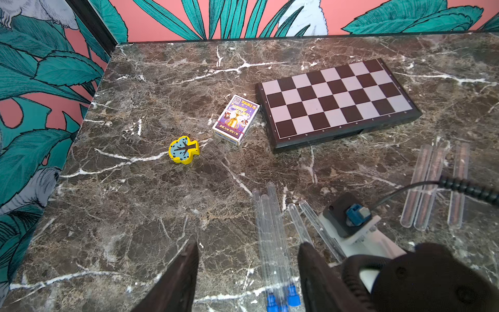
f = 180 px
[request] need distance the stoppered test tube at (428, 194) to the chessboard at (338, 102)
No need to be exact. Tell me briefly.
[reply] It's about 205mm.
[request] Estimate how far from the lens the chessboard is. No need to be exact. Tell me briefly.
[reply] That's 336mm.
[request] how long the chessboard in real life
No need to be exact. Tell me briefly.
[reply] Estimated 278mm.
